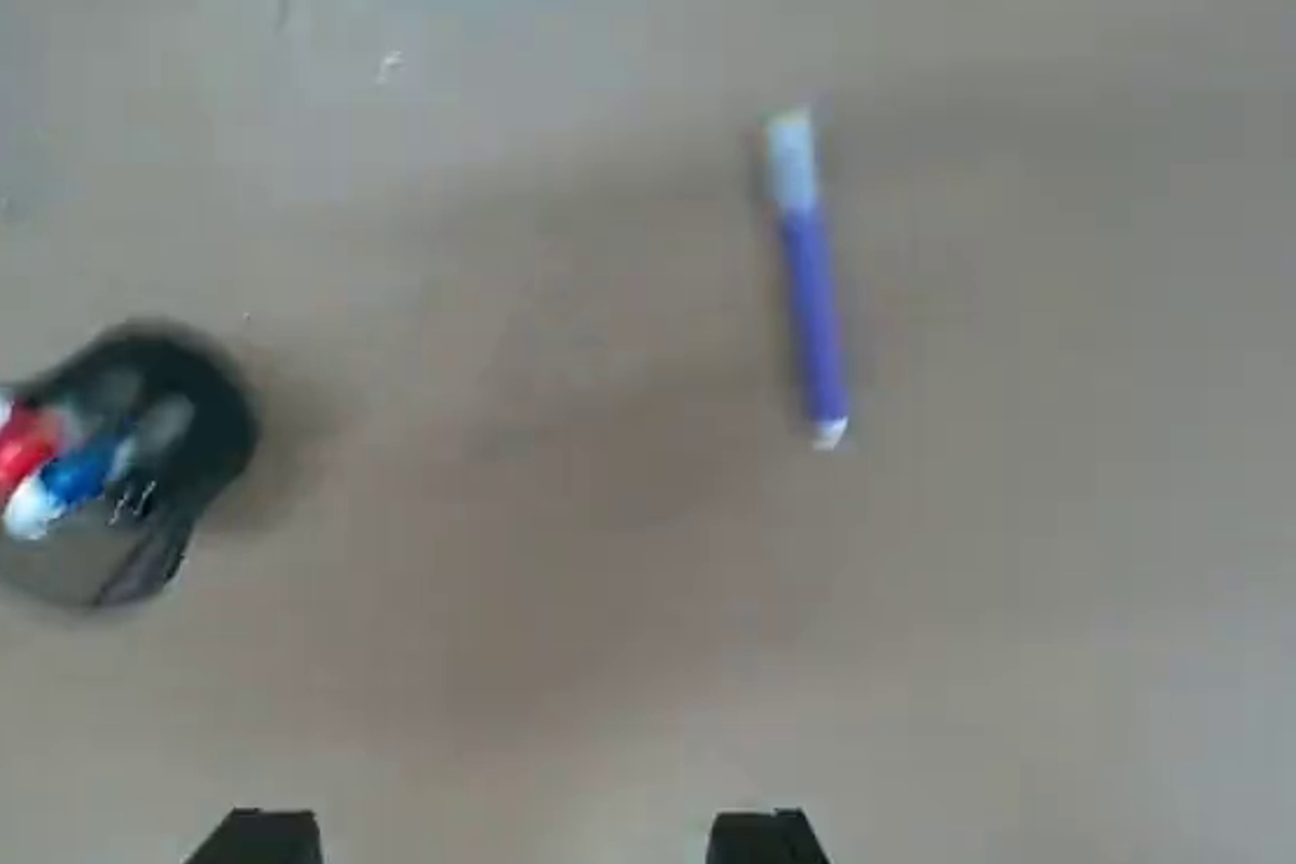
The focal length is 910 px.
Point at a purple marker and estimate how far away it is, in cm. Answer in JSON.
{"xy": [792, 138], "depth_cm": 34.4}
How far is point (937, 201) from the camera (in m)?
0.359
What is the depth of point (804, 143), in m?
0.345
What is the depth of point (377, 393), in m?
0.399
